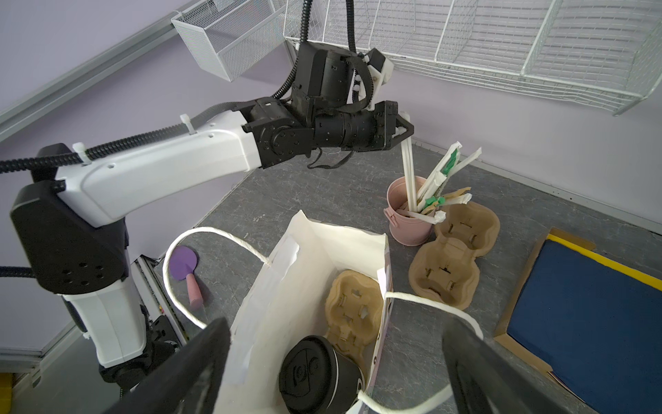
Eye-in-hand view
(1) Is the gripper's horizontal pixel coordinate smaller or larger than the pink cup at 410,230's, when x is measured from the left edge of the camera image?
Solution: smaller
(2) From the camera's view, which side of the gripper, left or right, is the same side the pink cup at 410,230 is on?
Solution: right
